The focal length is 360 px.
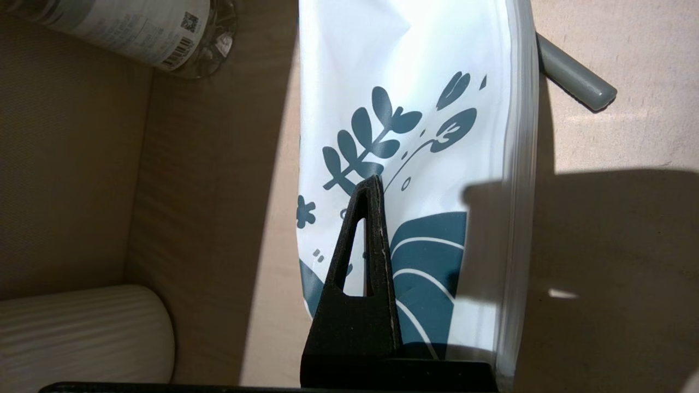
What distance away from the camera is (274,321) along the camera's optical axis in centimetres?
20.7

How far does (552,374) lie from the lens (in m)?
0.136

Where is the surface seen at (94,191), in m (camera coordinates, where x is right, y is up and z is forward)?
(-0.191, 0.007, 0.264)

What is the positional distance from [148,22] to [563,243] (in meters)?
0.232

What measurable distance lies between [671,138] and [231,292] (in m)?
0.229

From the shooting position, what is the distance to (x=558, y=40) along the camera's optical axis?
14.1cm

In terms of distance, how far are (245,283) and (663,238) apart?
0.203m

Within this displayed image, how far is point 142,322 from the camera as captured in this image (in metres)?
0.236

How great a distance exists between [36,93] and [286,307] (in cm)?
20.9

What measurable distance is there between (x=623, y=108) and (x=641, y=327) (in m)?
0.079

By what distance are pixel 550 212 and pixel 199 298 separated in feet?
0.717

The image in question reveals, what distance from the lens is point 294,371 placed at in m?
0.198

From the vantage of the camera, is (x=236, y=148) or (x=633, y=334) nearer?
(x=633, y=334)

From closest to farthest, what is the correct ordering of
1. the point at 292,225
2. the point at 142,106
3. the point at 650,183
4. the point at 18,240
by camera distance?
the point at 650,183 < the point at 292,225 < the point at 18,240 < the point at 142,106

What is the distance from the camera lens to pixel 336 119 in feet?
0.523

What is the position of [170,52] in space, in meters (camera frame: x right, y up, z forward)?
(-0.109, 0.089, 0.213)

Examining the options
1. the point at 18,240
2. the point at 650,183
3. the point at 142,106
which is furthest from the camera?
the point at 142,106

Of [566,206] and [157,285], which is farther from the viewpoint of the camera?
[157,285]

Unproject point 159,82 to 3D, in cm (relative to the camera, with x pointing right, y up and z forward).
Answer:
(-15.3, 9.4, 28.2)

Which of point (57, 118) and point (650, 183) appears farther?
point (57, 118)

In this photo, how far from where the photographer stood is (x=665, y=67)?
12.4cm

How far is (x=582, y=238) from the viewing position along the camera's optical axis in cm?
13.4

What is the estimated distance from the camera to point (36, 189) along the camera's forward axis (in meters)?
0.233
